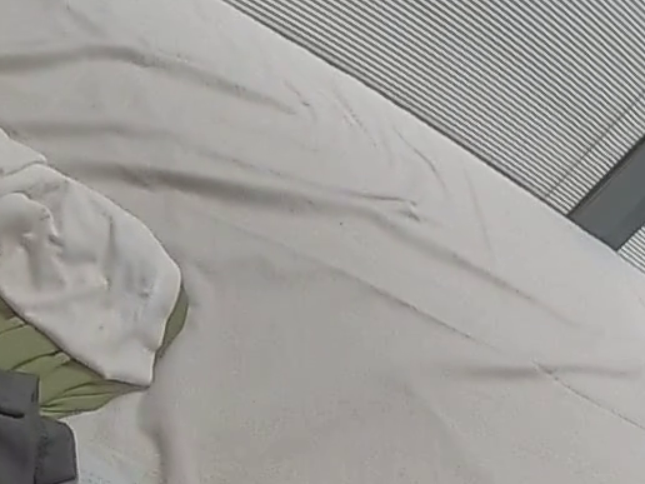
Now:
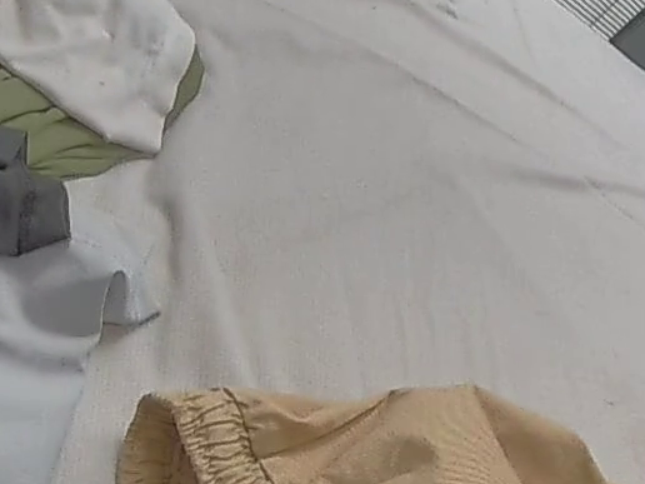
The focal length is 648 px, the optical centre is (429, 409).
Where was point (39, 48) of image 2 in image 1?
[47, 296]
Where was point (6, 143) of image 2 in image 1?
[22, 390]
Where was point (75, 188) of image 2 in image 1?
[79, 424]
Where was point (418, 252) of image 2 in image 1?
[378, 460]
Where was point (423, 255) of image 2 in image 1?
[382, 463]
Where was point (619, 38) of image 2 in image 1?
[585, 202]
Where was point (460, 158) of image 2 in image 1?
[418, 364]
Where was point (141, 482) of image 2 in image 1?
out of view
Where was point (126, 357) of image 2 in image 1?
out of view
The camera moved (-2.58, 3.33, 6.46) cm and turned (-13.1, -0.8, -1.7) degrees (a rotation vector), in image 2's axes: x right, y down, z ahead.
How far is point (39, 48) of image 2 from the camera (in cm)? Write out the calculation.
Match in image 1: (47, 296)
Lens distortion: too large to triangulate
Depth ≈ 29.9 cm
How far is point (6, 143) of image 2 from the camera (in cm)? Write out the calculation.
Match in image 1: (22, 390)
Lens distortion: too large to triangulate
Depth ≈ 26.7 cm
